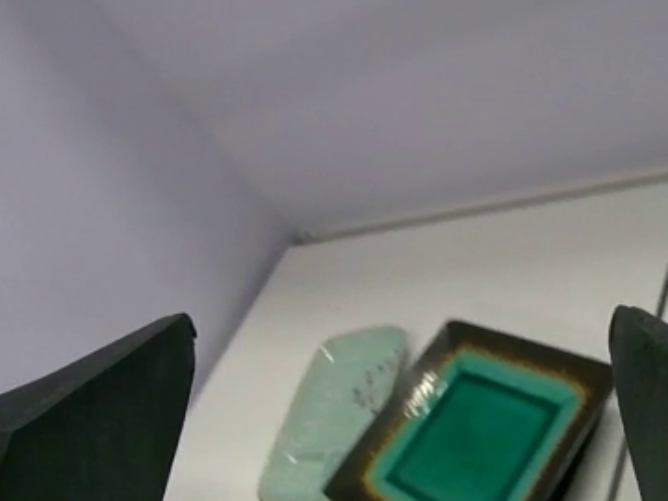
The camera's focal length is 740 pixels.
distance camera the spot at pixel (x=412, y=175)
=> The spot at pixel (x=412, y=175) lies at roughly 977 mm from the camera.
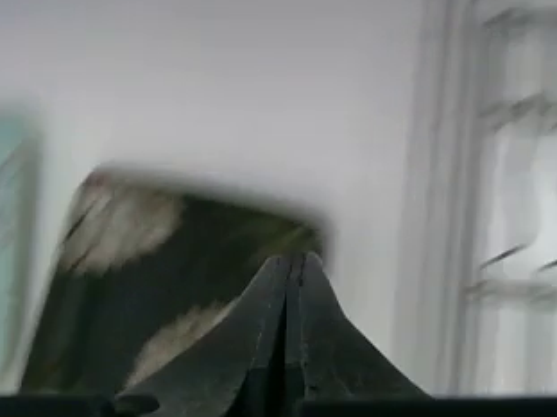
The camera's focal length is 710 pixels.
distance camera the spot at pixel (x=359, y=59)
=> The spot at pixel (x=359, y=59) lies at roughly 468 mm from the camera.
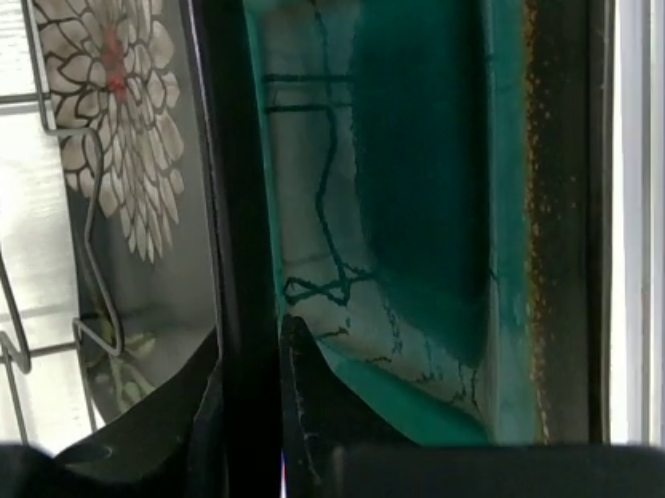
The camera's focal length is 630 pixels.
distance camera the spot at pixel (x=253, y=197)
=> The spot at pixel (x=253, y=197) lies at roughly 105 mm from the camera.
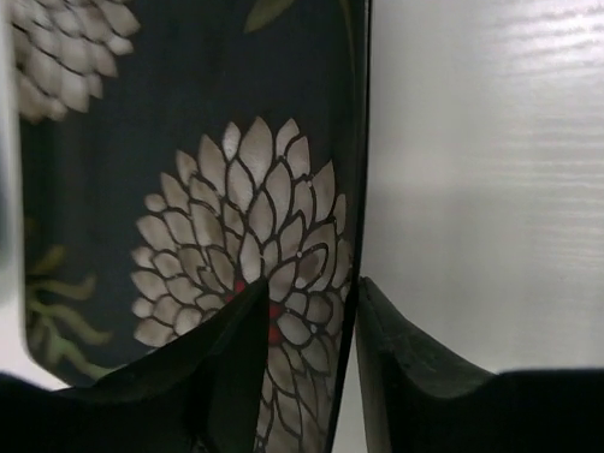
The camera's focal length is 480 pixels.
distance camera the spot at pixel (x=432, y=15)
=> The spot at pixel (x=432, y=15) lies at roughly 160 mm from the camera.
